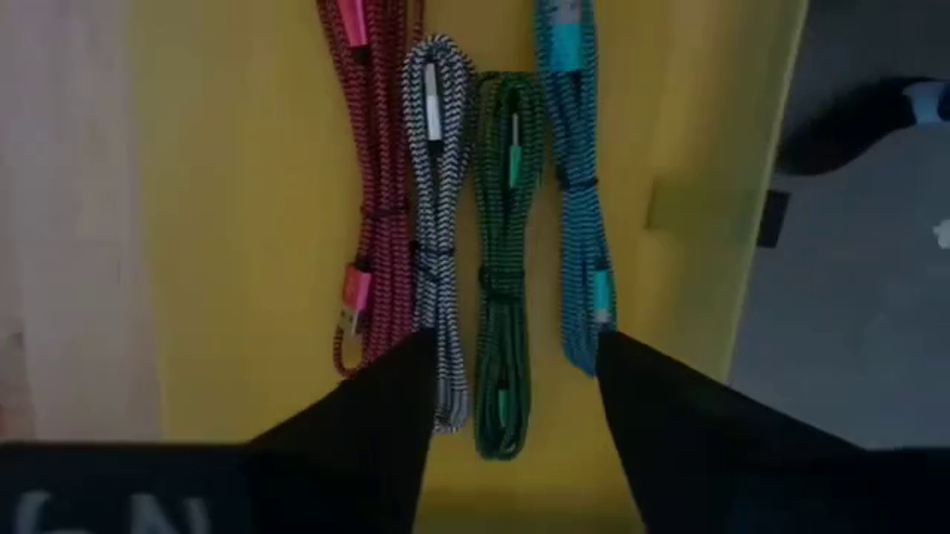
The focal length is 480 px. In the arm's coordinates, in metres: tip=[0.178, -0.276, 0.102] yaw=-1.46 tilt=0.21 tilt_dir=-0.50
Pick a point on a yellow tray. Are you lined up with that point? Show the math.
Yellow tray: pixel (236, 223)
Going straight down, the gripper lands at: (475, 274)
Gap right in the image ≈ -0.100 m
Gap up in the image ≈ 0.023 m
Image right, in the arm's axes = (cos(yaw), sin(yaw)) = (cos(-1.46), sin(-1.46)) = (0.111, -0.994)
Image up, in the arm's axes = (-sin(yaw), cos(yaw)) = (0.994, 0.111)
Move = gap right × image right + gap up × image up = -0.100 × (0.111, -0.994) + 0.023 × (0.994, 0.111) = (0.012, 0.102) m
Goal = tip + move = (0.178, -0.276) + (0.012, 0.102) = (0.190, -0.174) m
Length of the move = √(0.012² + 0.102²) = 0.103 m
Lined up (within 0.02 m)? 0.103 ≥ 0.02, so no
